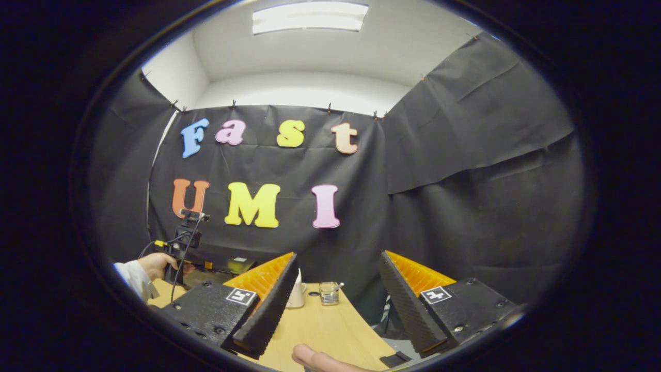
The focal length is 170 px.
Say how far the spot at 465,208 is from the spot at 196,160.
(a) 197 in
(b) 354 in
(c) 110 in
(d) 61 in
(d) 61 in
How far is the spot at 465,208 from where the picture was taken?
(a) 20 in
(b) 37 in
(a) 20 in
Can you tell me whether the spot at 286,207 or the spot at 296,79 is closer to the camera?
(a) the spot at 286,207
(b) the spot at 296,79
(a) the spot at 286,207
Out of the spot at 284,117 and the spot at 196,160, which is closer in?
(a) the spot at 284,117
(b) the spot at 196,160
(b) the spot at 196,160
